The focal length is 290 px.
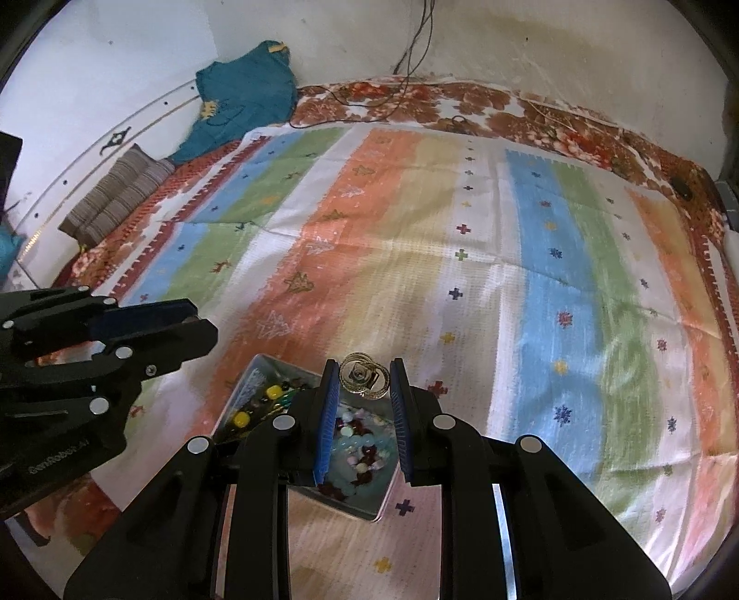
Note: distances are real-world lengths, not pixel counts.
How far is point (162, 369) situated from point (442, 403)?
227 mm

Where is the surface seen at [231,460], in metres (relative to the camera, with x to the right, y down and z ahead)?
(-0.038, 0.044, 0.063)

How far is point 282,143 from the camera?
24.42 inches

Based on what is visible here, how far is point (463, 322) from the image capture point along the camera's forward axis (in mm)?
293

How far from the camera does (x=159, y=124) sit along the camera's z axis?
671 mm

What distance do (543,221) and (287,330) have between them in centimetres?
40.3

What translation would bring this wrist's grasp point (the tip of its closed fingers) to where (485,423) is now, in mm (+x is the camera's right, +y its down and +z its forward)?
(101, 70, 90)

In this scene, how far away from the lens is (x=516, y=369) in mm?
254

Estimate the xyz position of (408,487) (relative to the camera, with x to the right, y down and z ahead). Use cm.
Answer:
(3.3, 15.6, 20.1)

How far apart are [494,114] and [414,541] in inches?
34.95

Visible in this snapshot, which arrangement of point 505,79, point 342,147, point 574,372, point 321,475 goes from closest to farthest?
1. point 321,475
2. point 574,372
3. point 342,147
4. point 505,79

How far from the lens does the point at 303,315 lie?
0.321 meters

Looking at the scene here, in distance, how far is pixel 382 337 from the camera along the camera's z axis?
0.969 feet

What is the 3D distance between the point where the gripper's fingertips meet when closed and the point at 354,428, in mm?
128

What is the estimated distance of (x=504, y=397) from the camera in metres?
0.235

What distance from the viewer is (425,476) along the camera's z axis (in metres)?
0.066

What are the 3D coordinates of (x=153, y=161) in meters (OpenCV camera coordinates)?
(-0.704, -0.459, 0.640)

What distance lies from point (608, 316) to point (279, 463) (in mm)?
389

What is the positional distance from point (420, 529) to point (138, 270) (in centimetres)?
58.7

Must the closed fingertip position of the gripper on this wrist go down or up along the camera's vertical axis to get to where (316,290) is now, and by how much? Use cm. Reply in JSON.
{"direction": "up", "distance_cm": 5.0}

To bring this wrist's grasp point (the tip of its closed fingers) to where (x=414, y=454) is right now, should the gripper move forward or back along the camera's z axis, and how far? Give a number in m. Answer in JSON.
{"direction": "back", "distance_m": 0.060}

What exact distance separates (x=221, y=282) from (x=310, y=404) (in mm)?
335

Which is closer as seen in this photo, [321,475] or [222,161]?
[321,475]

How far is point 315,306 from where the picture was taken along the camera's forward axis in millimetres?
327

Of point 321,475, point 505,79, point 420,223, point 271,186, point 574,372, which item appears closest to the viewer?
point 321,475

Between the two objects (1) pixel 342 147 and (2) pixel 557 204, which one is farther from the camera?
(1) pixel 342 147

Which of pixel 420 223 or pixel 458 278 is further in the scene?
pixel 420 223
